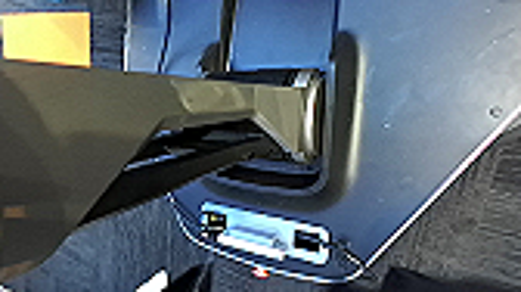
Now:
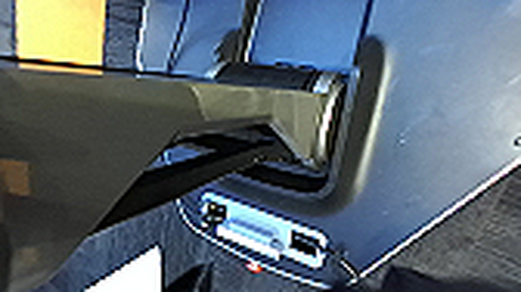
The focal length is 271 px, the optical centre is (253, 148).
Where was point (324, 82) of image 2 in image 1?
[302, 79]
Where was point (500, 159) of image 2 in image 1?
[481, 131]
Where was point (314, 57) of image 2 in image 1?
[293, 59]
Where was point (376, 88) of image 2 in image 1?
[354, 79]
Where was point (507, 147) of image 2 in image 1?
[485, 118]
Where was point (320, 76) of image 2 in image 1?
[299, 73]
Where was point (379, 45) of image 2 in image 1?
[351, 38]
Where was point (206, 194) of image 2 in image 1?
[205, 204]
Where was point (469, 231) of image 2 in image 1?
[471, 212]
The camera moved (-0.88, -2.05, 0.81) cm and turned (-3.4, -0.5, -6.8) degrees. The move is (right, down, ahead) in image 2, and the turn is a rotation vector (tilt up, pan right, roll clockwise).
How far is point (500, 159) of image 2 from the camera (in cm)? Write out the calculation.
In image 1: (481, 131)
Lens distortion: small
Without the rotation = (481, 131) rotated by (3.4, 0.5, 6.8) degrees = (487, 142)
Disparity in y = 142 − 159 = -17 px
Pixels from centre = 142 − 148 = -6 px
Depth = (focal length × move down − pixels from centre × move ahead) / disparity = (271 × (-2.05) − (-6) × 0.81) / (-17) = (-555.55 − (-4.86)) / (-17) = -550.69 / (-17) = 32.4 cm
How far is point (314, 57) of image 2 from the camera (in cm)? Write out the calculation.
In image 1: (293, 59)
Lens distortion: small
Without the rotation = (293, 59) rotated by (3.4, 0.5, 6.8) degrees = (308, 46)
Disparity in y = 46 − 57 = -11 px
Pixels from centre = 46 − 148 = -102 px
Depth = (focal length × move down − pixels from centre × move ahead) / disparity = (271 × (-2.05) − (-102) × 0.81) / (-11) = (-555.55 − (-82.62)) / (-11) = -472.93 / (-11) = 43.0 cm
